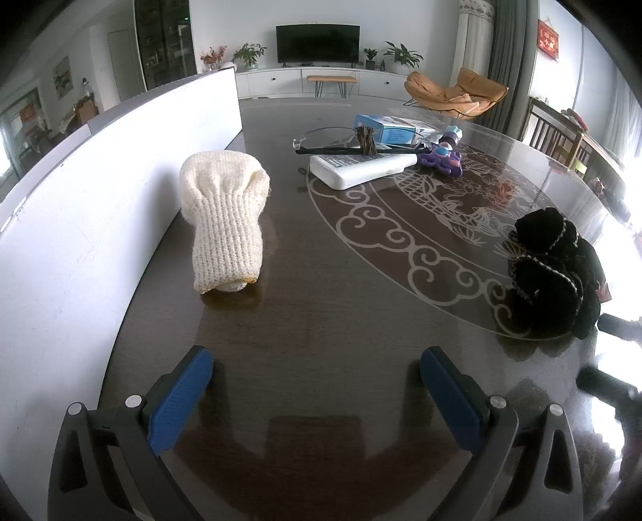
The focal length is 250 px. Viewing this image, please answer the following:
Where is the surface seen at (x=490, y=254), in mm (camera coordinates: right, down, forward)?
(140, -17, 159)

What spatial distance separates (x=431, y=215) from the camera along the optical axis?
18.5 centimetres

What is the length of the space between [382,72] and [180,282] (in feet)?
9.078

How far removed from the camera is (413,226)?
0.176 meters

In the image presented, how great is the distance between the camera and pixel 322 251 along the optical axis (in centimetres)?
16.1

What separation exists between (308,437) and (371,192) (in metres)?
0.188

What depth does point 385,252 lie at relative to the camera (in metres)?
0.160

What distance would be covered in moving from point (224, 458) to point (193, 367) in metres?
0.048

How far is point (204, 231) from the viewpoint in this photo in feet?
0.442

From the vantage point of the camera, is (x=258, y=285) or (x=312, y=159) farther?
(x=312, y=159)

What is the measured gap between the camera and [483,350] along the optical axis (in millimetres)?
115

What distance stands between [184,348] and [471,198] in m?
0.272

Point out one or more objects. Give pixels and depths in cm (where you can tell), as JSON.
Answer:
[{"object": "white slab", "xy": [361, 168], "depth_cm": 19.4}, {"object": "white board", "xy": [100, 200]}, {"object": "blue box", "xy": [385, 128], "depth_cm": 20.6}, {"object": "cream knit glove", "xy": [225, 225], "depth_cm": 13.5}, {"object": "purple toy", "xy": [441, 154], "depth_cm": 21.5}]

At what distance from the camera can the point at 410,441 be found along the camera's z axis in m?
0.091

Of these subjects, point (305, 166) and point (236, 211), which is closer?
point (236, 211)

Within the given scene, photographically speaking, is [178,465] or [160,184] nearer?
[178,465]

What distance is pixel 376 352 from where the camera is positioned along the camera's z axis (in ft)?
0.392

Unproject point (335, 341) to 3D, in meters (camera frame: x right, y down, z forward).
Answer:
(0.011, 0.034, 0.124)
